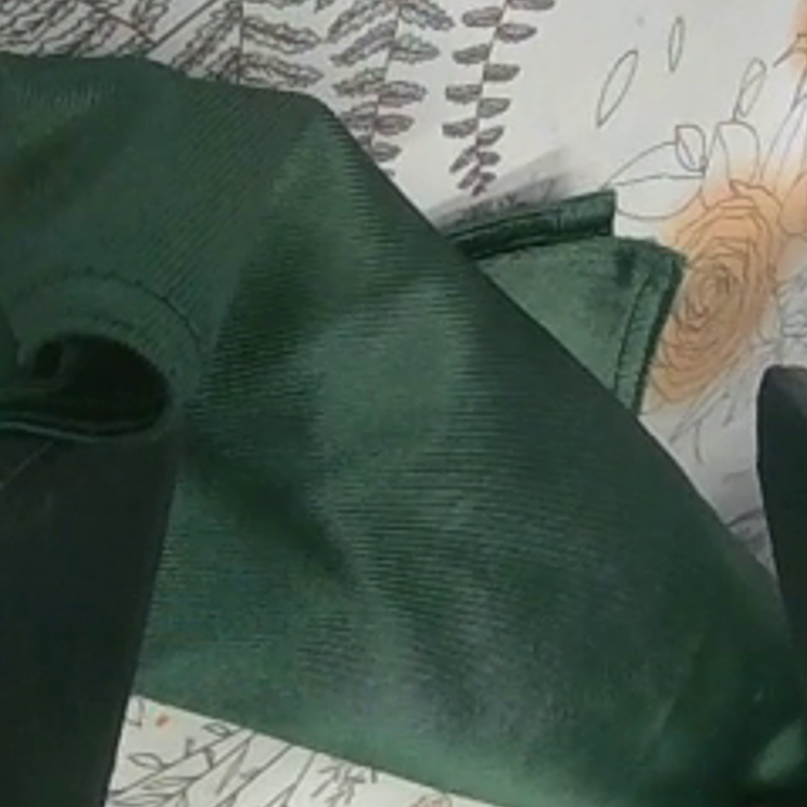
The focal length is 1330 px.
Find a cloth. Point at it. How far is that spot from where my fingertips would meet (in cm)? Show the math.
Where the fingertips would meet: pixel (461, 392), depth ≈ 14.9 cm
Cloth: pixel (444, 572), depth ≈ 18.0 cm
Forward = object depth − fingertip depth = 18.0 − 14.9 = 3.1 cm
Right of the fingertips ≈ -0.3 cm
Down from the fingertips ≈ 2.8 cm
Straight-line distance = √(forward² + right² + down²) = √(3.1² + (-0.3)² + 2.8²) = 4.2 cm
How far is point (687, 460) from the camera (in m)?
0.260
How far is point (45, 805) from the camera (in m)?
0.110
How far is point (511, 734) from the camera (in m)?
0.198
